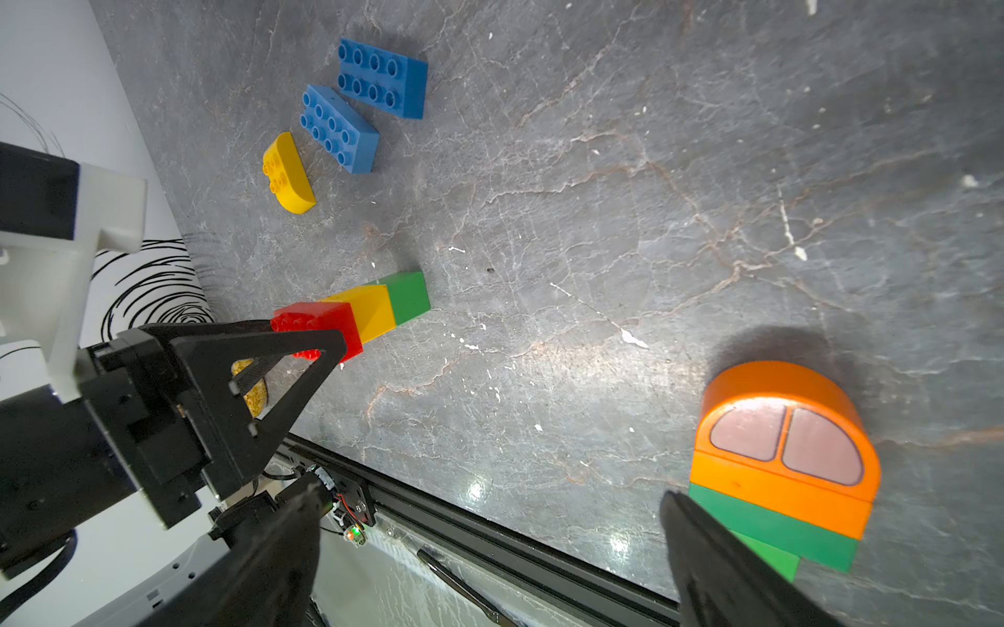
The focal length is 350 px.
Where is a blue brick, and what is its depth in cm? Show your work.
Location: (340, 129)
Opposite edges: (303, 94), (372, 161)
Span in the image = sqrt((372 - 303)^2 + (161 - 94)^2) = 96 px
True span ≈ 7.1 cm
Depth = focal length * true span / span in the image = 350 * 7.1 / 96 = 25.9 cm
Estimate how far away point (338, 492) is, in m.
0.495
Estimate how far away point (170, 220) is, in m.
0.579
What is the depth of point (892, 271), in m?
0.142
